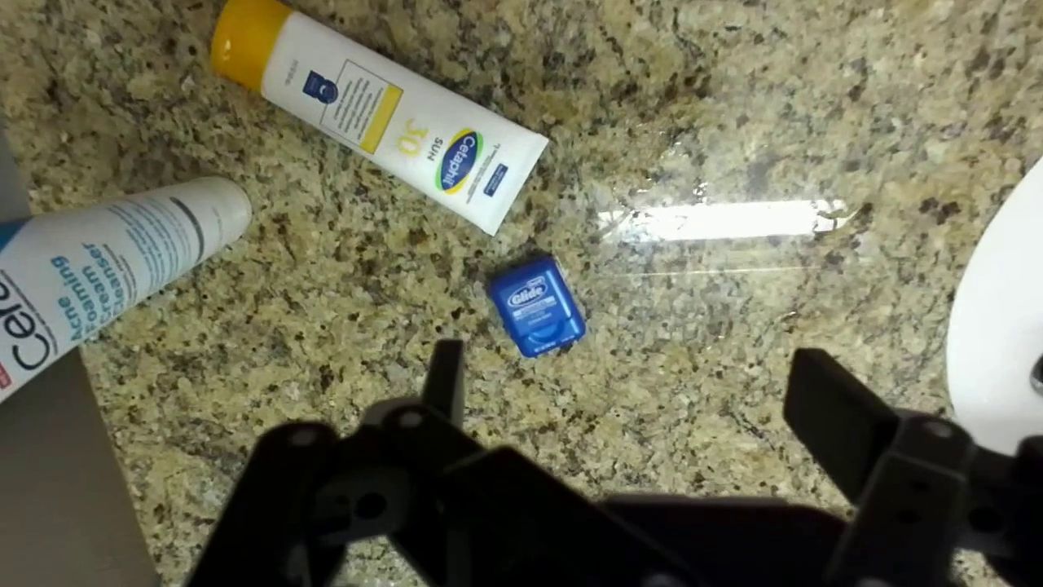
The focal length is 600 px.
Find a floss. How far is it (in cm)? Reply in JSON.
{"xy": [538, 306], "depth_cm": 33.3}
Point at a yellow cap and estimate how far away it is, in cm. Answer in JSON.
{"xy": [248, 42], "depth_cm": 27.9}
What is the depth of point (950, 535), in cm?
8.2
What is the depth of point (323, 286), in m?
0.35
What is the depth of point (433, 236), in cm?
34.2
